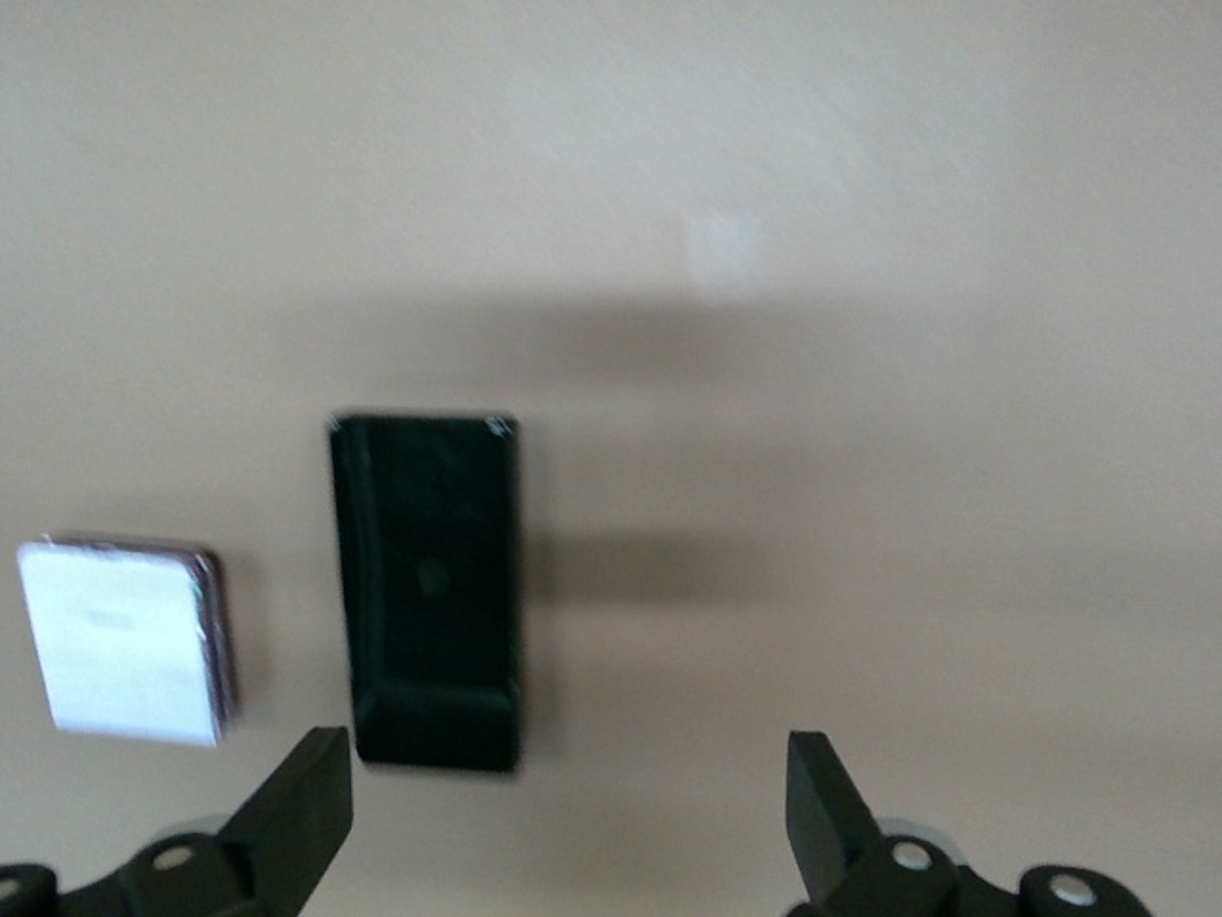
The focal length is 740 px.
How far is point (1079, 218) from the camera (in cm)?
24.9
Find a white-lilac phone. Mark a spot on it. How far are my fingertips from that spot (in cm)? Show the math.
Where the fingertips would meet: pixel (570, 746), depth ≈ 16.4 cm
White-lilac phone: pixel (126, 639), depth ≈ 30.6 cm
Forward = object depth - fingertip depth = 30.6 - 16.4 = 14.2 cm
Right of the fingertips ≈ -19.4 cm
Down from the fingertips ≈ 1.0 cm
Total distance = √(forward² + right² + down²) = √(14.2² + (-19.4)² + 1.0²) = 24.1 cm
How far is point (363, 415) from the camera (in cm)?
27.3
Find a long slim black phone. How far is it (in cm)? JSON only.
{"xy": [428, 589], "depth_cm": 28.9}
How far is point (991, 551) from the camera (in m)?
0.286
